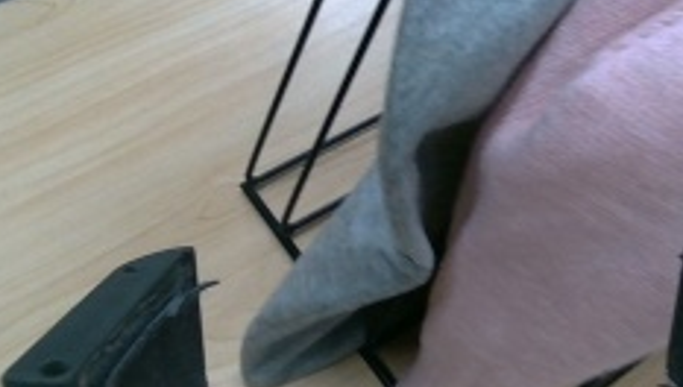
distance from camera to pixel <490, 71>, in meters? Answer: About 0.134 meters.
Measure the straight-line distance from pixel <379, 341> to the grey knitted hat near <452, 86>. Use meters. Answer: About 0.140 meters.
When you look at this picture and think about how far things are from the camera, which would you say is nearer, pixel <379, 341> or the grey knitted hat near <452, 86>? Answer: The grey knitted hat near <452, 86>.
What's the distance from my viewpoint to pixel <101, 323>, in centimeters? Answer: About 7.5 centimeters.
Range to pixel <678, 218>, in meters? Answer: About 0.121 meters.
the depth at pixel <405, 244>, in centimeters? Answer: About 15.0 centimeters.
